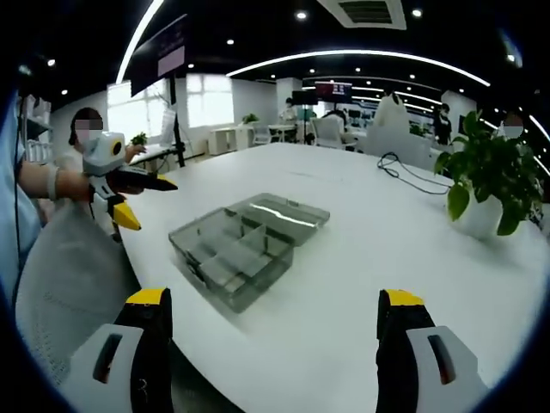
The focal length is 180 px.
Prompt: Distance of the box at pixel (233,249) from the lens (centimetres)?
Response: 22.2 centimetres

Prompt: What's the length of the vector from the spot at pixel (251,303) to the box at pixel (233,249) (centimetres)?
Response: 7.2 centimetres

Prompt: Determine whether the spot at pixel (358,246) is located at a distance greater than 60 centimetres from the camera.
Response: No

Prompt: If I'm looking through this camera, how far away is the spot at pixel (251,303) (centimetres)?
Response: 20.1 centimetres

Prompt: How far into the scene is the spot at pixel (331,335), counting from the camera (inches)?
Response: 6.2 inches

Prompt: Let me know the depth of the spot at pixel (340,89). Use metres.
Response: 2.189 metres

